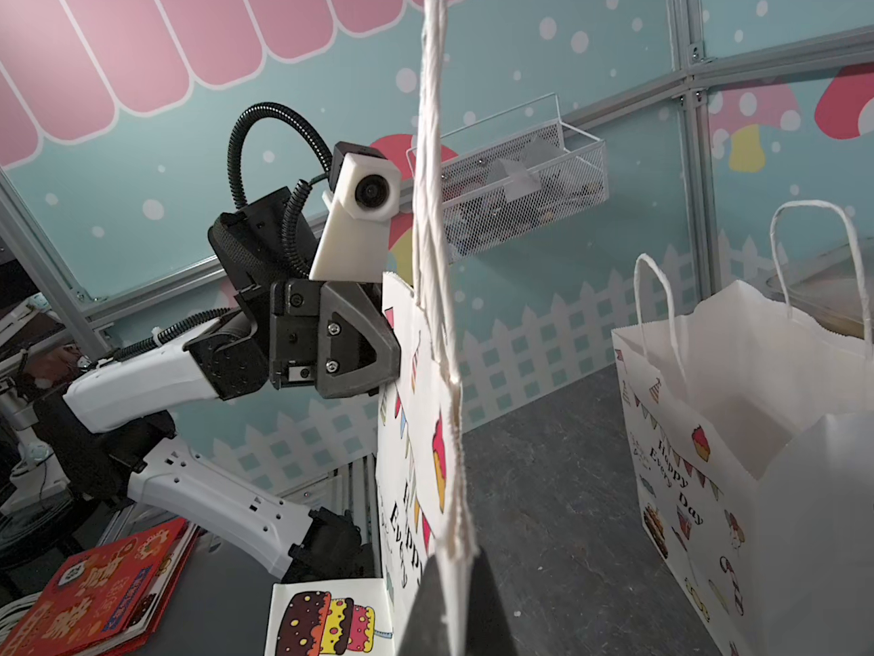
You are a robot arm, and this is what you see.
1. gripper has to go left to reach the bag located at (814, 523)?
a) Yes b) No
b
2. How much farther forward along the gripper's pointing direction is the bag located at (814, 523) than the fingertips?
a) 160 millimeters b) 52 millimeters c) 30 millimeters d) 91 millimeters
a
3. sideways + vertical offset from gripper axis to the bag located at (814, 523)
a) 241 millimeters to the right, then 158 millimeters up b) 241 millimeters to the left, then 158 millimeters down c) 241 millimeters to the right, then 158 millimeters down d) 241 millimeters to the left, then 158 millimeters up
c
